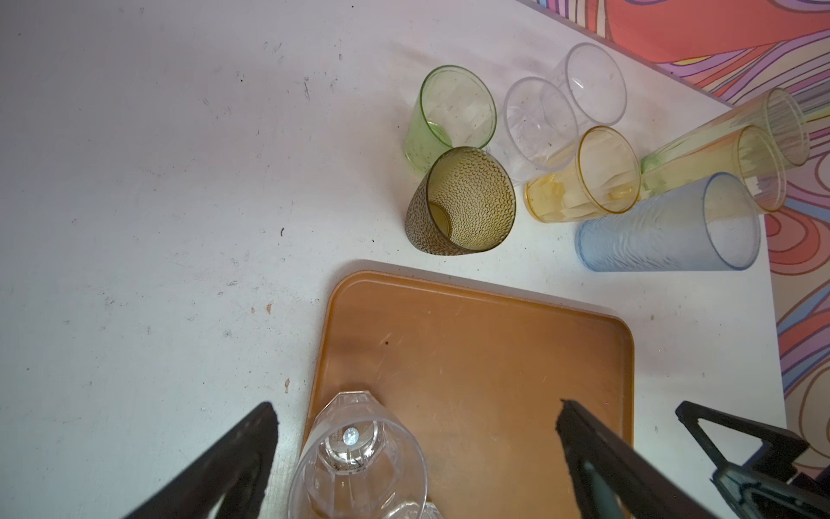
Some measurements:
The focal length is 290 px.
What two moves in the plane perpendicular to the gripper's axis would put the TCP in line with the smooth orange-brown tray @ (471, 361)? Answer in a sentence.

Go 2.3 in right and 5.6 in down.

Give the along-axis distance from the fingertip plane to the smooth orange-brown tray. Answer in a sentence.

I'd say 6.4 in.

